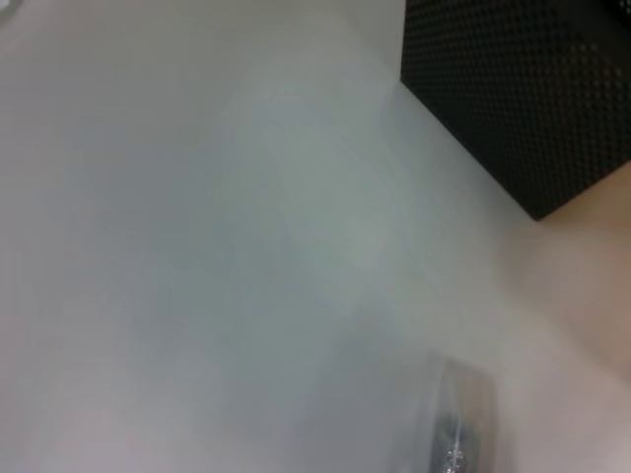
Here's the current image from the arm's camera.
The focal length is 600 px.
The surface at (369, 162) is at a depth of 21.4 centimetres.
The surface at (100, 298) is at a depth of 21.8 centimetres.
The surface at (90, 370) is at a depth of 21.4 centimetres.
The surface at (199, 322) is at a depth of 21.3 centimetres.
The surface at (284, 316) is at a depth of 21.0 centimetres.
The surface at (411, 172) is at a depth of 21.2 centimetres.
